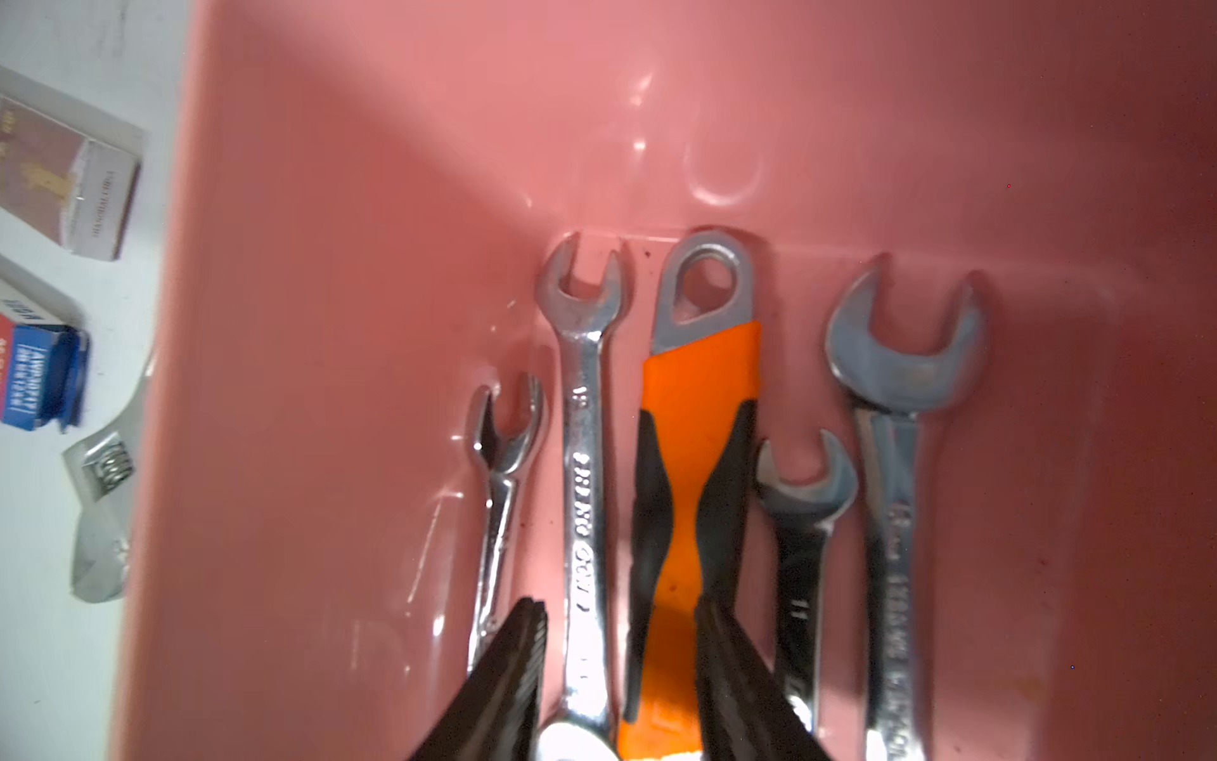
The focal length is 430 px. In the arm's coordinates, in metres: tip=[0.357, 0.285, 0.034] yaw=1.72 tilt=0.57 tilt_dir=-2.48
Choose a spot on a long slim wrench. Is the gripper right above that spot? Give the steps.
Long slim wrench: at (805, 508)
Spot straight below the gripper: (628, 591)
Offset right in the image: about 0.043 m
Offset up in the image: about 0.022 m
Image right, in the arm's axes = (cos(yaw), sin(yaw)) = (cos(1.72), sin(1.72)) = (-0.149, 0.989)
Image up, in the arm's axes = (-sin(yaw), cos(yaw)) = (-0.989, -0.149)
Move = offset right * image right + offset up * image up = 0.043 * (-0.149, 0.989) + 0.022 * (-0.989, -0.149) = (-0.028, 0.039) m
Target = tip + move = (0.357, 0.285) + (-0.028, 0.039) = (0.329, 0.324) m
Length of the move = sqrt((-0.028)^2 + 0.039^2) = 0.048 m
Lined up (within 0.02 m)? 0.048 >= 0.02, so no
